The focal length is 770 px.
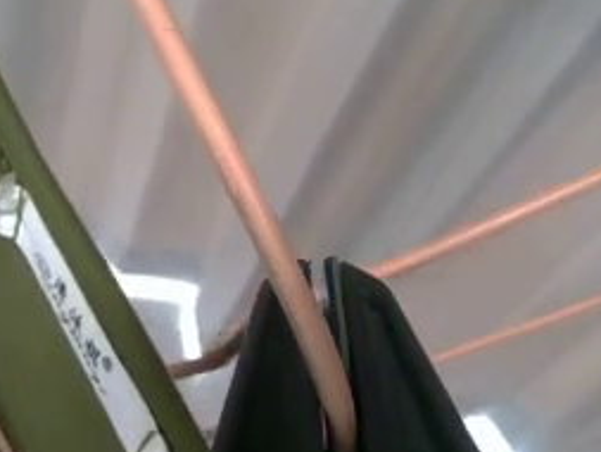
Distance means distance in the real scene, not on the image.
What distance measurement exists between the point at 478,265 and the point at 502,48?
0.32 metres

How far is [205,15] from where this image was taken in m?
0.89

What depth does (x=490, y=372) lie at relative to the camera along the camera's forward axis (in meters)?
1.20

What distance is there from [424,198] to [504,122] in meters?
0.15

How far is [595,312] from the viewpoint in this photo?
1048 millimetres

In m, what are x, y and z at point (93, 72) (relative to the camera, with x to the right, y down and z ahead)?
(-0.269, -0.199, 1.011)

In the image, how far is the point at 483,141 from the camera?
875 mm

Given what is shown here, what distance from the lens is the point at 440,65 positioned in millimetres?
858

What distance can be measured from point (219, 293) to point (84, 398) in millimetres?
1058

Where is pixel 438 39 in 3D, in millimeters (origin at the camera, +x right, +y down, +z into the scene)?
(144, -194, 841)

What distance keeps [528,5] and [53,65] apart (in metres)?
0.58

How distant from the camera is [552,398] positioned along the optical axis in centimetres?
119.0

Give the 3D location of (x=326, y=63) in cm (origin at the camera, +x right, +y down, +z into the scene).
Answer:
(2.9, -18.4, 90.2)

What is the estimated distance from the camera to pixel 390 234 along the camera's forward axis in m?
1.02

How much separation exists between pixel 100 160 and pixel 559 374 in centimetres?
74.6

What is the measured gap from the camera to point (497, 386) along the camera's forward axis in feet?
4.00

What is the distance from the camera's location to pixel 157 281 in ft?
4.09

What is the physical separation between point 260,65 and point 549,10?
328mm
